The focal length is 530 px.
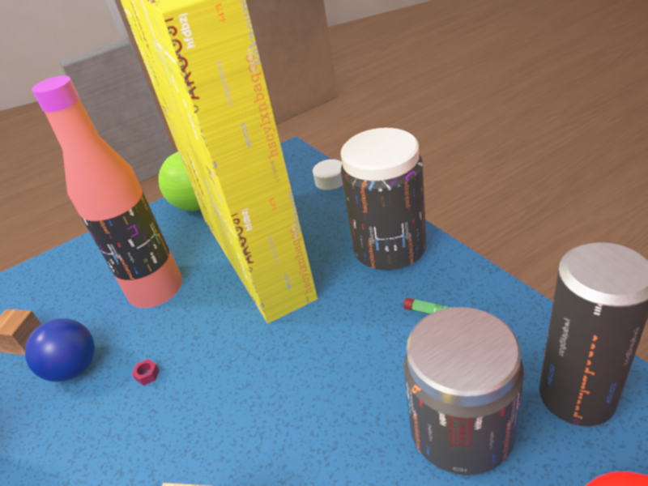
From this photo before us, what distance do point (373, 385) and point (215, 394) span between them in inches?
5.32

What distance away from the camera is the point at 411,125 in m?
2.28

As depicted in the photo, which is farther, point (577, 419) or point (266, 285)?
point (266, 285)

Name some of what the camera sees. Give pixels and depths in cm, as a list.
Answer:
- block (16,330): 51.0 cm
- bottle (109,200): 46.7 cm
- jar (385,198): 47.0 cm
- ball (59,350): 45.8 cm

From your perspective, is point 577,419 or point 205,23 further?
point 577,419

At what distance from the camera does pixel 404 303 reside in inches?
19.11

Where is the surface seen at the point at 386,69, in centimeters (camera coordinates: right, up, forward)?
(32.7, 90.5, 277.2)

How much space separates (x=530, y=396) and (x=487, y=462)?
0.08 m

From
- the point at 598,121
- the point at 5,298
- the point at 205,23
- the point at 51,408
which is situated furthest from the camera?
the point at 598,121

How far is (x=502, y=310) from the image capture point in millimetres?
473

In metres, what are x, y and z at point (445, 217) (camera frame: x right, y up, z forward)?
(0.404, 0.085, 1.775)

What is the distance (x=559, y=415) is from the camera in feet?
1.25

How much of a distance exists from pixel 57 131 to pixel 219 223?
6.33 inches

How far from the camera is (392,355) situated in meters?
0.46

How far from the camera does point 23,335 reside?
519 mm

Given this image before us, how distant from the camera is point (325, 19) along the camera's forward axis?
7.757 feet

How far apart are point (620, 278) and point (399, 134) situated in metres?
0.24

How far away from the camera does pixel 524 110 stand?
222.5 centimetres
